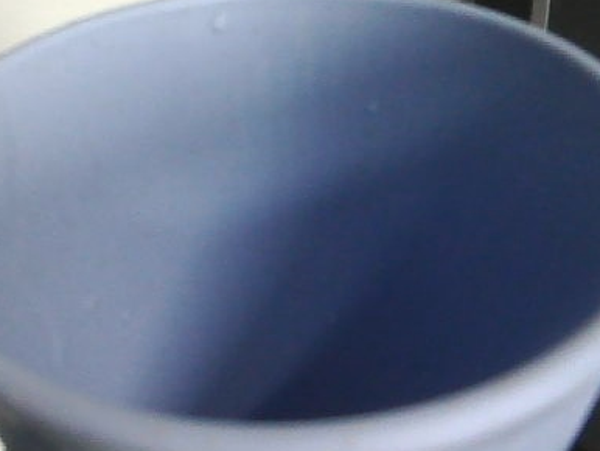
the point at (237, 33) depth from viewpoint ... 11.1 cm
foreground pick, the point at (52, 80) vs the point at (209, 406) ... the point at (52, 80)
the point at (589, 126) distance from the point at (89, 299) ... 7.2 cm
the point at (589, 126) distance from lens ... 9.2 cm
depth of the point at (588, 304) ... 8.3 cm
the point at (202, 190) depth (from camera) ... 12.2 cm
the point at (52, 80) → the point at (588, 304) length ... 7.1 cm
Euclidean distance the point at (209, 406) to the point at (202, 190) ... 4.2 cm
